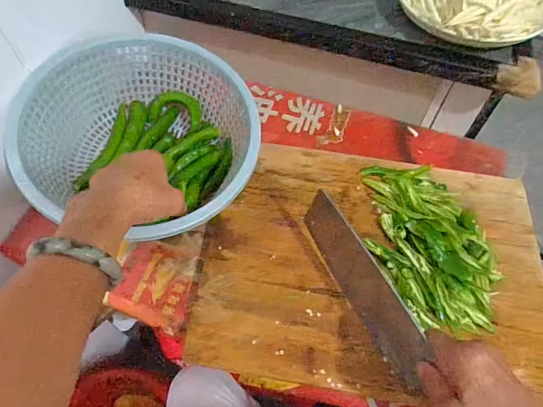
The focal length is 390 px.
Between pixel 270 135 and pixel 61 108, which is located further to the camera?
pixel 270 135

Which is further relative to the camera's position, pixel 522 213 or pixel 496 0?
pixel 522 213

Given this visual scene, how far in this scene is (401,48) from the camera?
0.51 meters

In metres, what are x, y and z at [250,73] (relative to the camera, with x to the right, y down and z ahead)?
(-0.038, -0.235, 0.694)

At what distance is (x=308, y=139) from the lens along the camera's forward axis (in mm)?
597

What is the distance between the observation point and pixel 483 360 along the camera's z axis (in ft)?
1.02

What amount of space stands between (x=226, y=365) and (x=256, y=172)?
0.25 m

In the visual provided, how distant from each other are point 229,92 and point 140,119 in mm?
141

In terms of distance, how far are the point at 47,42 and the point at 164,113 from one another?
0.17 m

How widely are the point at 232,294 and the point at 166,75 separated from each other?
1.042ft

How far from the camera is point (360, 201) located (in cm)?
51.8

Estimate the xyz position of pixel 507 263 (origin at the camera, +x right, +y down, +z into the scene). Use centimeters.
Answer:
(28.9, 7.3, 49.1)

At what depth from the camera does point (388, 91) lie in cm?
62.8

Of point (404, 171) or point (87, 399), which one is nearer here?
point (404, 171)

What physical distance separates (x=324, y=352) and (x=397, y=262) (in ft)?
0.44

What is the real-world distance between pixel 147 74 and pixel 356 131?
32.0 cm

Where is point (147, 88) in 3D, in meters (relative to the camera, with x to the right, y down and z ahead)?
(-0.179, -0.167, 0.555)

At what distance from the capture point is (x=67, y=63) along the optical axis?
46.8 centimetres

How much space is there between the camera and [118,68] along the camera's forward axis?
0.52m

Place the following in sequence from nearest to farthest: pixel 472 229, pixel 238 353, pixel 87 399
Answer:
1. pixel 238 353
2. pixel 472 229
3. pixel 87 399

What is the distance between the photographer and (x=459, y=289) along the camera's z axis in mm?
445

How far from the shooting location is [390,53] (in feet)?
1.71

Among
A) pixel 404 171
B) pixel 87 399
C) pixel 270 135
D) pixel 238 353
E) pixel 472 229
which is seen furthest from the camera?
pixel 87 399
